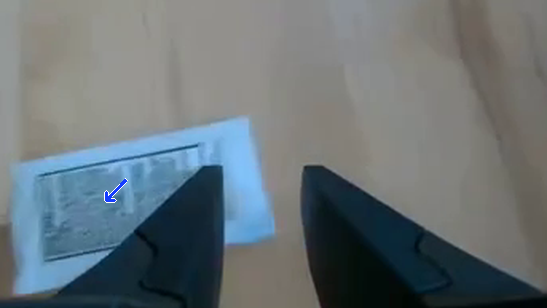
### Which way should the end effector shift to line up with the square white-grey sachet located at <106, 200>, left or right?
left

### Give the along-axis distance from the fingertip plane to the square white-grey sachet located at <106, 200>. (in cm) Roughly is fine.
2

